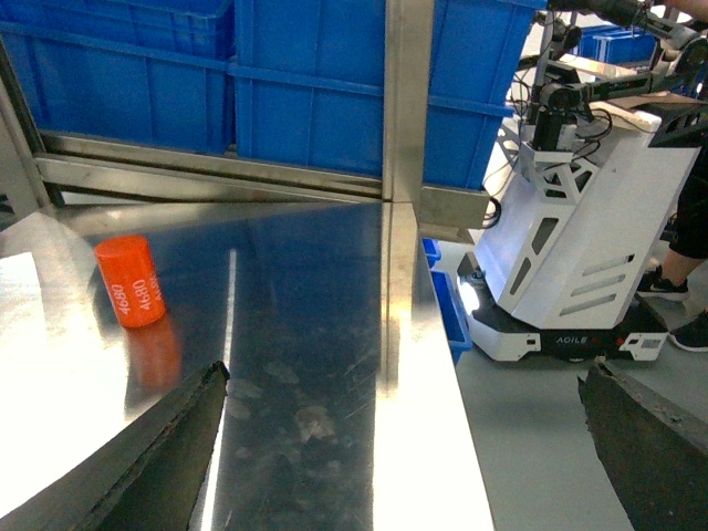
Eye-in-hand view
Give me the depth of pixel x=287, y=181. roughly 78 cm
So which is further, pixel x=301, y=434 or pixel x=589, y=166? pixel x=589, y=166
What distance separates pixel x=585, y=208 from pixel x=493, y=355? roughly 57 cm
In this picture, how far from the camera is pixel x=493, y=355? roughly 154 cm
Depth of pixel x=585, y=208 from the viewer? roughly 135 cm
